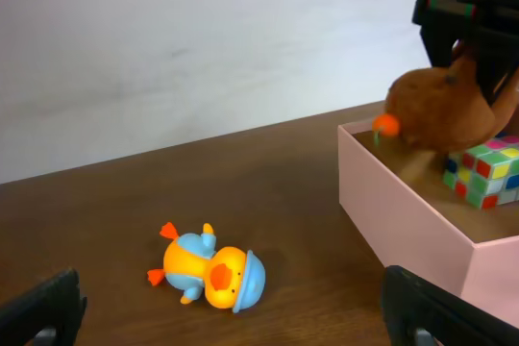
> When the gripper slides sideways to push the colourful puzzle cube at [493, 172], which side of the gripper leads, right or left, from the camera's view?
right
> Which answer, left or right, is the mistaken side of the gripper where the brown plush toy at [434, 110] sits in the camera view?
left
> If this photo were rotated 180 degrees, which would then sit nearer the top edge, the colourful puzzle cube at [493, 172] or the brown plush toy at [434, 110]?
the colourful puzzle cube
